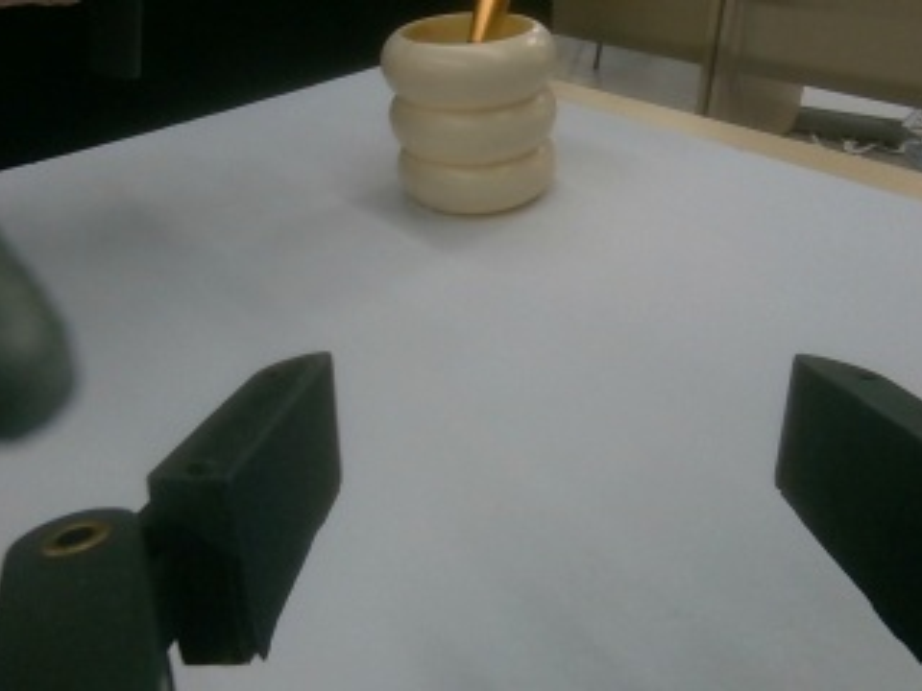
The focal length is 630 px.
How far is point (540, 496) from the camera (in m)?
0.226
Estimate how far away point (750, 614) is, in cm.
18.9
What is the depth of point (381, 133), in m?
0.506
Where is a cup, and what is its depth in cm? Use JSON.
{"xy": [473, 105], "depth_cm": 34.5}
